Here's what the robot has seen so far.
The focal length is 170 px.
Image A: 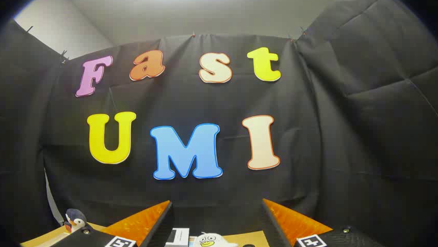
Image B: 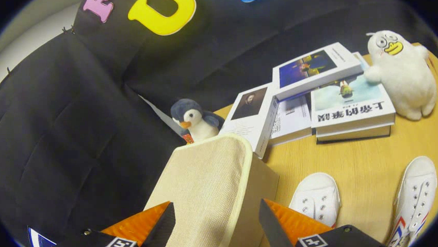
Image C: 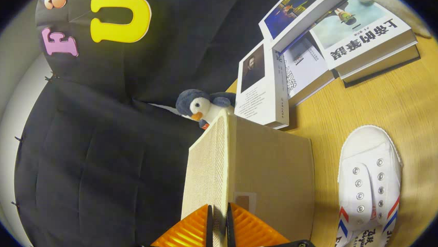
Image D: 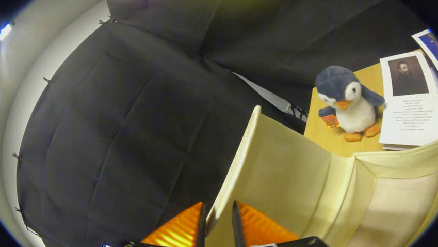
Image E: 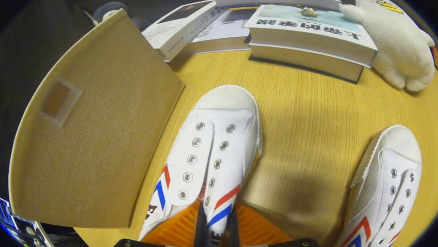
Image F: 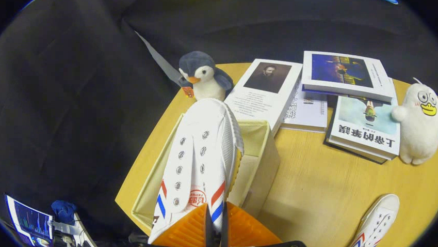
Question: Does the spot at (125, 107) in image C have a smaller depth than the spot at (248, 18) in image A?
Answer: yep

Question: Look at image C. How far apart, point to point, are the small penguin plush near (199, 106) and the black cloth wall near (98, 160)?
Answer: 84.3 centimeters

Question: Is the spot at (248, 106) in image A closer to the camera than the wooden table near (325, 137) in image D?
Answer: nope

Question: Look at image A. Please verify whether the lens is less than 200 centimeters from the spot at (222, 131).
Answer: yep

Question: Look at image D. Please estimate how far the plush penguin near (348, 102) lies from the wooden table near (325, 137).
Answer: 25.1 centimeters

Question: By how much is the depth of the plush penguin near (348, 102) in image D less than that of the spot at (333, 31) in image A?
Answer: 33.8 centimeters

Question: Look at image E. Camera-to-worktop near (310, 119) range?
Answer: 17.7 centimeters

